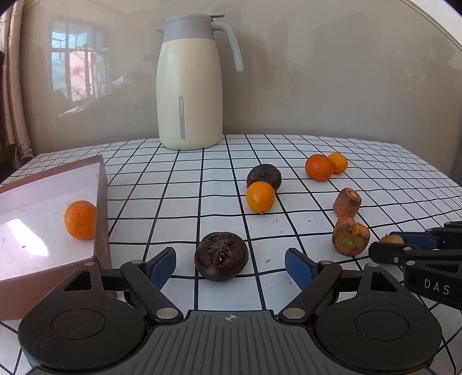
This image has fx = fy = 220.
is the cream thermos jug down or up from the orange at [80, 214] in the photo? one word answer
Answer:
up
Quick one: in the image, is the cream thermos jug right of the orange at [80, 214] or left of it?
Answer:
right
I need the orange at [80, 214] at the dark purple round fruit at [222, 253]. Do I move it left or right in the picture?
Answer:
right
